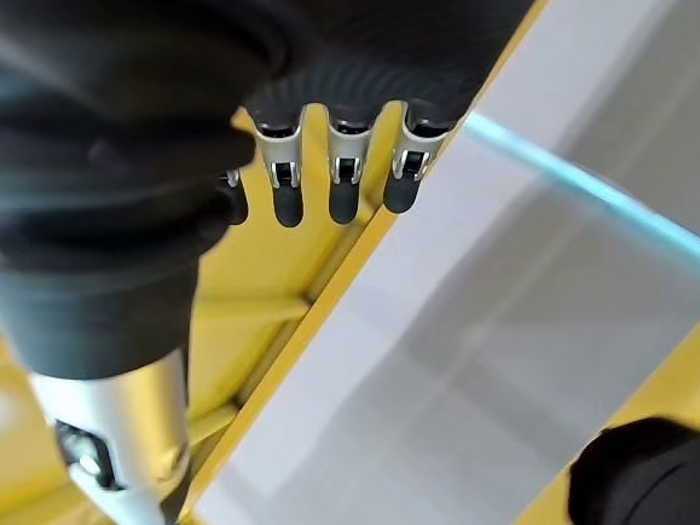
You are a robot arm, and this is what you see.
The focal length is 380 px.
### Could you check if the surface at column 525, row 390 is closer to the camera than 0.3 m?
nope

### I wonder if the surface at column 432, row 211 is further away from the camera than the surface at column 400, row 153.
yep

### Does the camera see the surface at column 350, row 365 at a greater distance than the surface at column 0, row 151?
yep

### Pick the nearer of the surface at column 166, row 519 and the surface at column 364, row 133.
the surface at column 166, row 519

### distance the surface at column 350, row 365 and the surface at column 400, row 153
0.62 m

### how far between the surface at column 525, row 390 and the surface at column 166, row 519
0.66 m

